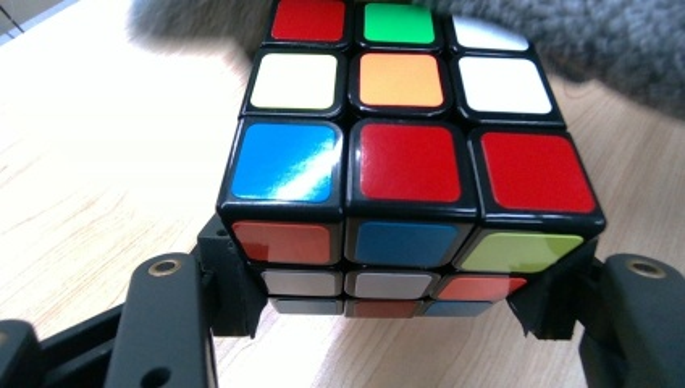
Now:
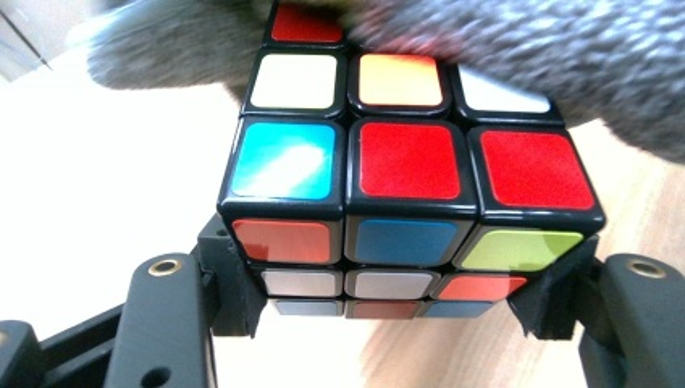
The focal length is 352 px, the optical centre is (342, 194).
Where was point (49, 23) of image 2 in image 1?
out of view
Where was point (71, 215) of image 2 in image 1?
[63, 183]
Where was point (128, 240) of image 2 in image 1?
[127, 207]
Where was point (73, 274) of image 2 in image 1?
[70, 243]
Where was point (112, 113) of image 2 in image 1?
[99, 76]
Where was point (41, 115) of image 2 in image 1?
[20, 77]
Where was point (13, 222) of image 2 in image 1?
[0, 190]
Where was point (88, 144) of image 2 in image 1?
[75, 108]
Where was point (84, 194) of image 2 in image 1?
[76, 161]
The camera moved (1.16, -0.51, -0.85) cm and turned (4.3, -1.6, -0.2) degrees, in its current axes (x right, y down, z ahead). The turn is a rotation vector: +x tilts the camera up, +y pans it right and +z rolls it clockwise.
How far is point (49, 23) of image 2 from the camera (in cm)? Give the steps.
Match in image 1: out of view, so can't triangulate
Depth ≈ 113.8 cm
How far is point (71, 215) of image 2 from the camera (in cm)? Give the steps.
Match in image 1: (63, 183)
Lens distortion: small
Without the rotation = (63, 183) rotated by (-4.3, 1.6, 0.2) degrees = (79, 208)
Shift in x = 79 − 71 = 8 px, too small to triangulate
Depth ≈ 23.2 cm
